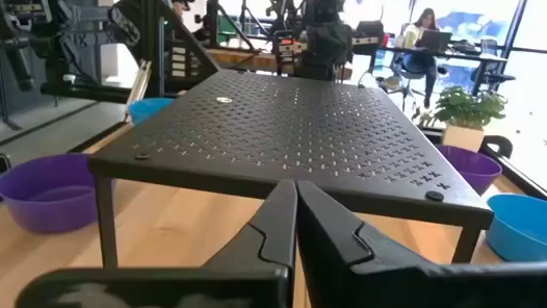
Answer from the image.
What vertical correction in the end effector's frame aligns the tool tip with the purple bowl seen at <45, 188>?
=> Down 14.2 centimetres.
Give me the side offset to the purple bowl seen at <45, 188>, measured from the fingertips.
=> Left 28.7 centimetres.
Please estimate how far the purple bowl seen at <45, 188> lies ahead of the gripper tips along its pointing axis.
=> 26.6 centimetres.
